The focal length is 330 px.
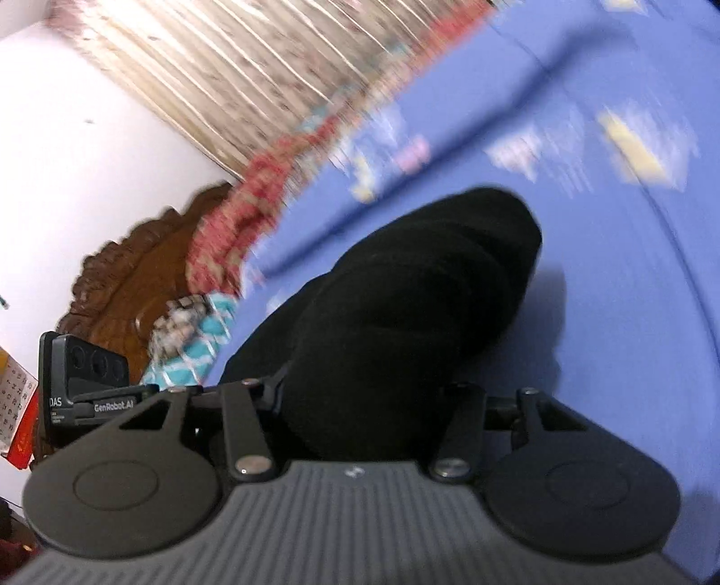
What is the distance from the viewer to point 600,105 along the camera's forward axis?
0.991 feet

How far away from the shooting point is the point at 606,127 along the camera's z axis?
0.918 ft

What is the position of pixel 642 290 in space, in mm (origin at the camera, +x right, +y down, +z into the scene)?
(206, 1, 174)

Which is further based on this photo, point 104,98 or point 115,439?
point 104,98

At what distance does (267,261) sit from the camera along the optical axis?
1004 millimetres

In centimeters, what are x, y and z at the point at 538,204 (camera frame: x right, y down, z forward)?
(20.5, -9.4, 32.5)

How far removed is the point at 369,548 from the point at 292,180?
1101mm

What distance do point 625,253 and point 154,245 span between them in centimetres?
152.1

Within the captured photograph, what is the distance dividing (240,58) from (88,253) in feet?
3.61

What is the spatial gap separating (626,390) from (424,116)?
1.914 ft

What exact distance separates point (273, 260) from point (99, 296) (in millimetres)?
794

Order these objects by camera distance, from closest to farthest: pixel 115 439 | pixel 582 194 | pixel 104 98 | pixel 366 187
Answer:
pixel 115 439
pixel 582 194
pixel 366 187
pixel 104 98

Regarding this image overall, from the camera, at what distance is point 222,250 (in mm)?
1179

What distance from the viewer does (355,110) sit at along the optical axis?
1.07 metres

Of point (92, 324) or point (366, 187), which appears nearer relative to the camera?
point (366, 187)

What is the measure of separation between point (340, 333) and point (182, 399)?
0.163 ft

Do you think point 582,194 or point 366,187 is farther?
point 366,187

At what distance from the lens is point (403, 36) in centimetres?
103.8

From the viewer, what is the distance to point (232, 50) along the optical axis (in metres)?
1.19

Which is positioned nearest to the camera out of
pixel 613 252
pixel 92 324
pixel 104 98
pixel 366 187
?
pixel 613 252

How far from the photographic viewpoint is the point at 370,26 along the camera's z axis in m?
1.03

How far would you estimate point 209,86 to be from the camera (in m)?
1.35

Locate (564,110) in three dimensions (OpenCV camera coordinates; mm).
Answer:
(304, -258, 365)
